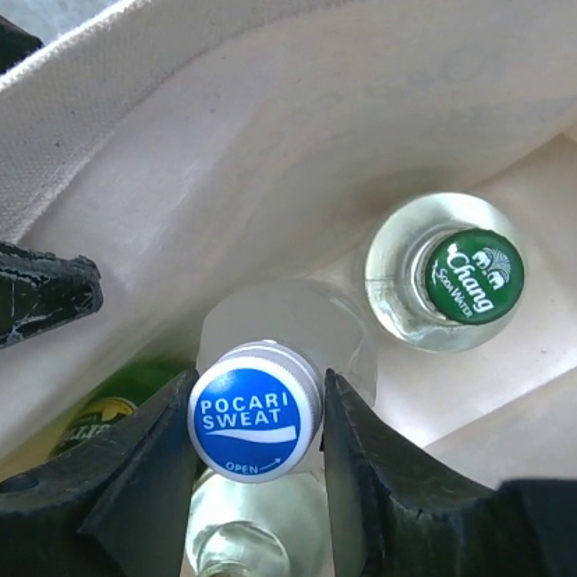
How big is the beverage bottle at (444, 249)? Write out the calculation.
True size ≈ 5.8 cm
Edges: (444, 193), (444, 350)
Size in the image = 350 - 193 = 157 px
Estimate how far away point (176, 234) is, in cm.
13.1
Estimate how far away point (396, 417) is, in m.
0.32
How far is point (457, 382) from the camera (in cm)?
31.7
